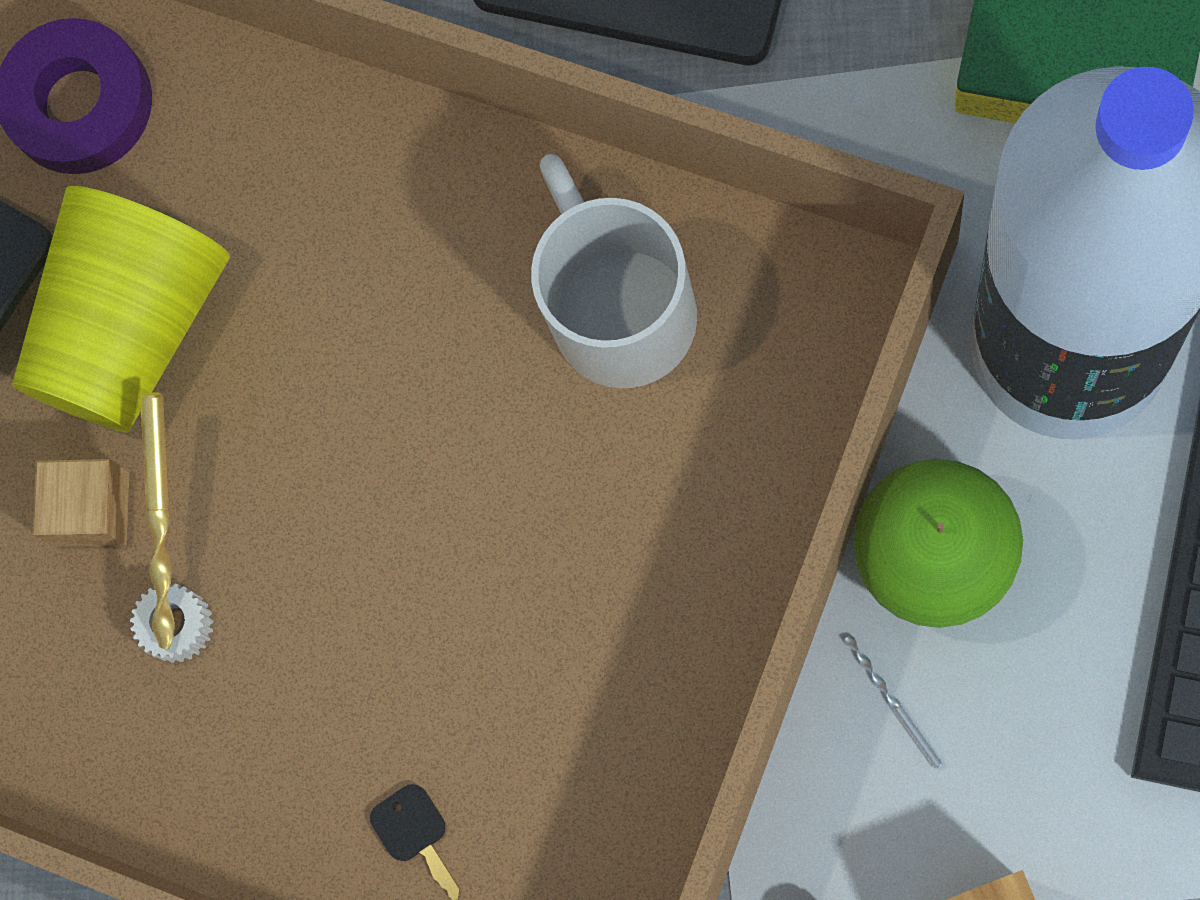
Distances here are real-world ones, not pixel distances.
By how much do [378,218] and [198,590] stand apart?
0.622 ft

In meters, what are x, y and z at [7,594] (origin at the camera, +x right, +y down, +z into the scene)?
(-0.269, 0.066, 1.144)

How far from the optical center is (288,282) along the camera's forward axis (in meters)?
1.160

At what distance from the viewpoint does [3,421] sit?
116.1cm

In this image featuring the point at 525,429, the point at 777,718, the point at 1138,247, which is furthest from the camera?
the point at 525,429

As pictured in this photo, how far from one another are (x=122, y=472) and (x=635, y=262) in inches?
9.87

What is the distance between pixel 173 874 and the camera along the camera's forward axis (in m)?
1.110

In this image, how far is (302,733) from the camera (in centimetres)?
111.7

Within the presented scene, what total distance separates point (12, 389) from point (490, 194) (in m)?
0.239

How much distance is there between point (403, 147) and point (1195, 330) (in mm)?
369

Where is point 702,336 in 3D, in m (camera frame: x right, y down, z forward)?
(0.046, -0.051, 1.135)

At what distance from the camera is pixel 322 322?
1.154 metres

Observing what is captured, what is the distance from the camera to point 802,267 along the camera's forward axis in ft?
3.728

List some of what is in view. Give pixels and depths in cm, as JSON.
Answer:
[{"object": "key", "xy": [413, 831], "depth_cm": 110.0}]

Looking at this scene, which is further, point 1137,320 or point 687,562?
point 687,562

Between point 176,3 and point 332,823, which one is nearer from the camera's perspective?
point 332,823

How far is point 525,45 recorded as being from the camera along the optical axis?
117.6cm

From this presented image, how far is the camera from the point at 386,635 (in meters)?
1.122
